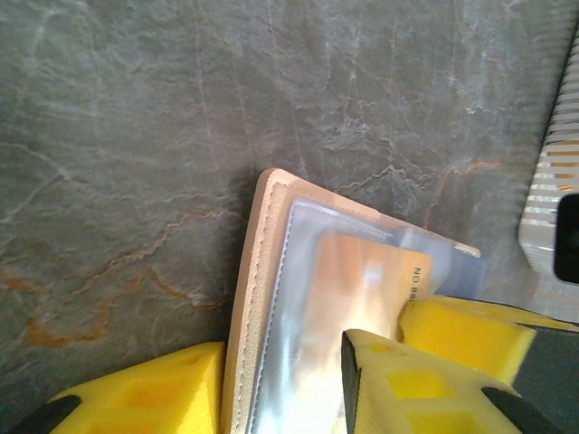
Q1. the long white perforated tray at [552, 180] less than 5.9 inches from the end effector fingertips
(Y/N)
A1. N.

